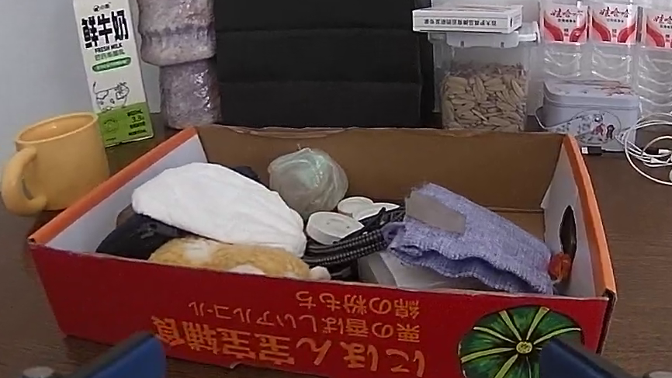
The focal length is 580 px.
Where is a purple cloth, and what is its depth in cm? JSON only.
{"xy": [497, 253], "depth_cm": 29.9}
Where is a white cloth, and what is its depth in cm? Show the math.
Position in the image: (212, 200)
Edge pixels: (144, 182), (303, 226)
Span in the image = sqrt((303 - 144)^2 + (226 - 182)^2) = 165 px
Real span ≈ 10.9 cm
Depth = focal length * real span / span in the image = 580 * 10.9 / 165 = 38.3 cm
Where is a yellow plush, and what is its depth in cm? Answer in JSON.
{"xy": [251, 257], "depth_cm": 31.1}
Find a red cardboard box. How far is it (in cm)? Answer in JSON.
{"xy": [458, 345], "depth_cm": 26.6}
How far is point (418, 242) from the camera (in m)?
0.296
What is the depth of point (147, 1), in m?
0.677
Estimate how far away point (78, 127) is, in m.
0.586
